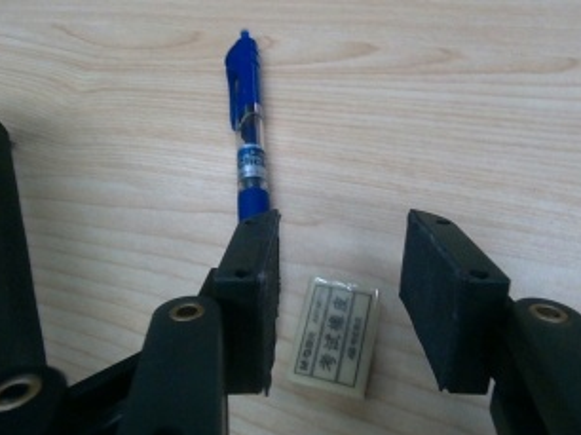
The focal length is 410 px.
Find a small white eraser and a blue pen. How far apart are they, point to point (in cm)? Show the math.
Small white eraser: pixel (331, 335), depth ≈ 12.0 cm
Blue pen: pixel (245, 143), depth ≈ 16.3 cm
Gap across the image ≈ 7.2 cm
Depth gap = 16.3 − 12.0 = 4.3 cm
Total distance = √(gap across the image² + depth gap²) = √(7.2² + 4.3²) = 8.4 cm
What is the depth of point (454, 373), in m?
0.077
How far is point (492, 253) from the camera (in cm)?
13.7
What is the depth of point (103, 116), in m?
0.196
